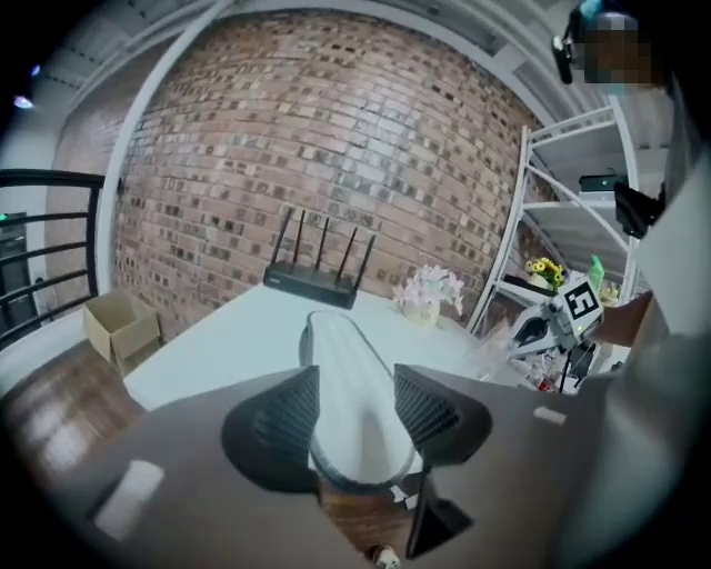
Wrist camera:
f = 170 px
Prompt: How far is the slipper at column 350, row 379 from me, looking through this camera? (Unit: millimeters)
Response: Approx. 213 millimeters.

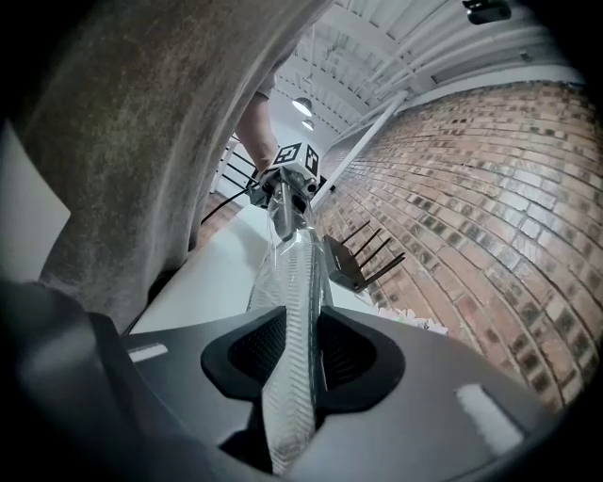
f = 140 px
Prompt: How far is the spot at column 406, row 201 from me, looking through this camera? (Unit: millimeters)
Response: Approx. 646 millimeters.

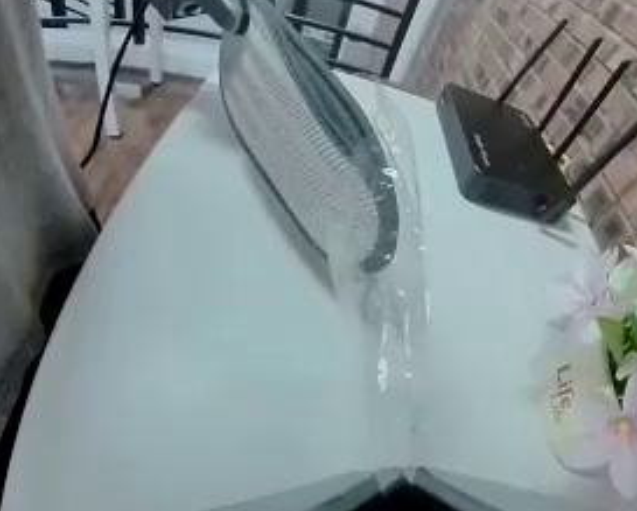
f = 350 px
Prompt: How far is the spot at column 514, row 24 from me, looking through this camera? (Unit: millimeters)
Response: Approx. 829 millimeters.

